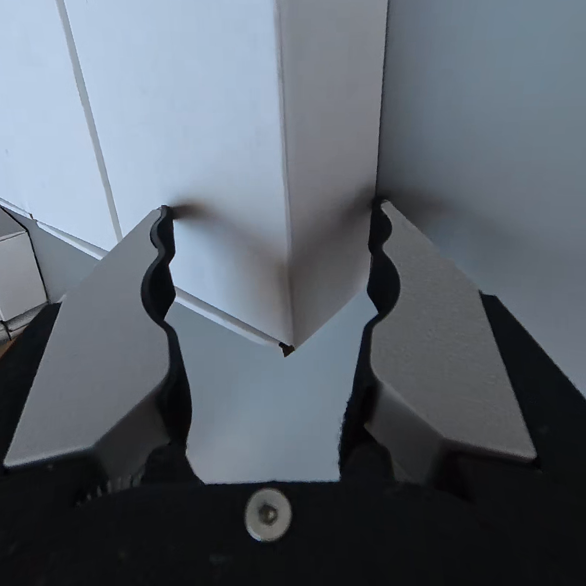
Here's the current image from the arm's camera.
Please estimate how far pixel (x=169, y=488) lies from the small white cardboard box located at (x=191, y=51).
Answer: 107 mm
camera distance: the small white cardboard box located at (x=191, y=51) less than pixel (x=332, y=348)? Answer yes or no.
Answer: yes
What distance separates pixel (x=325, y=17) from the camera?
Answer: 95 mm
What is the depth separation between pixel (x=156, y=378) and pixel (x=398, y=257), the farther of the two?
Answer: 29 mm
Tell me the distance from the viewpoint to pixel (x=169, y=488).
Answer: 57 mm
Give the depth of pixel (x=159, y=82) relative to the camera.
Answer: 118 mm
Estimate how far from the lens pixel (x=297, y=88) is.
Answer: 97 mm
